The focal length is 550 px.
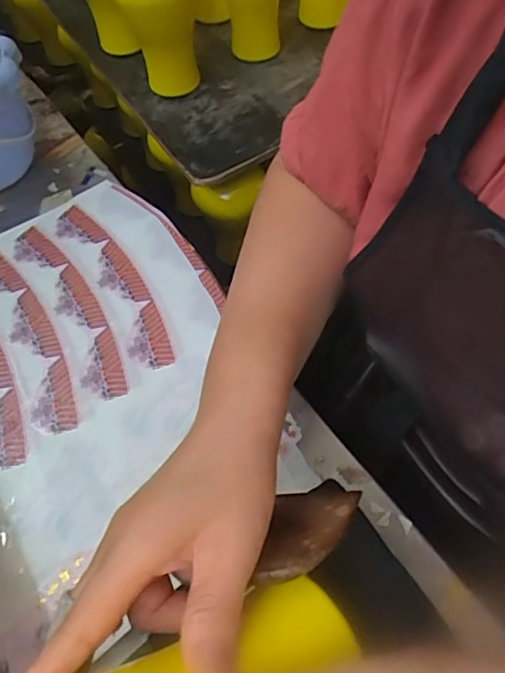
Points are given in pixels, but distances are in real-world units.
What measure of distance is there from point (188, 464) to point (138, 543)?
0.133 feet

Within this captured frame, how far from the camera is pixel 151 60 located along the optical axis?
2.247 feet

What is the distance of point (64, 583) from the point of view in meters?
0.377

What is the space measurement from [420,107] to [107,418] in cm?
31.4

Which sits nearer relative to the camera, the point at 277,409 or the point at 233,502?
the point at 233,502

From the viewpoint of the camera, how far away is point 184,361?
445 millimetres

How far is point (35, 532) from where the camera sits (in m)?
0.395

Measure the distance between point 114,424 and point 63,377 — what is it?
0.062 m

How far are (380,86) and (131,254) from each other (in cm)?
30.7

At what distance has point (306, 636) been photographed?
0.241 metres

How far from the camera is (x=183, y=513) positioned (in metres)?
0.251

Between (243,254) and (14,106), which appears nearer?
(243,254)

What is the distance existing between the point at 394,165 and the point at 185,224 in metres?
0.690

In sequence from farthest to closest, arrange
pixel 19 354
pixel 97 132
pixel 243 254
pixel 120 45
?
pixel 97 132
pixel 120 45
pixel 19 354
pixel 243 254

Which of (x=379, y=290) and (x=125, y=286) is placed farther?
(x=125, y=286)

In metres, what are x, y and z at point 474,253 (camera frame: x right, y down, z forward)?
(0.100, -0.038, 0.243)

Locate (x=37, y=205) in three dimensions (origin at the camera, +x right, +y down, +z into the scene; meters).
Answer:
(-0.214, -0.132, 0.545)

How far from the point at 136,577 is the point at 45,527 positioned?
18.7 cm

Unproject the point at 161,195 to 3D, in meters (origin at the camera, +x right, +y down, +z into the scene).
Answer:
(-0.187, -0.288, 1.108)

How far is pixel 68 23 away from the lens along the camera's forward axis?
34.60 inches

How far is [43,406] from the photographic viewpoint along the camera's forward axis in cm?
44.0

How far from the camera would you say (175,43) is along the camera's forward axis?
0.697 meters

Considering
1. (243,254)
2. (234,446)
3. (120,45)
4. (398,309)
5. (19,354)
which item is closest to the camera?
(234,446)
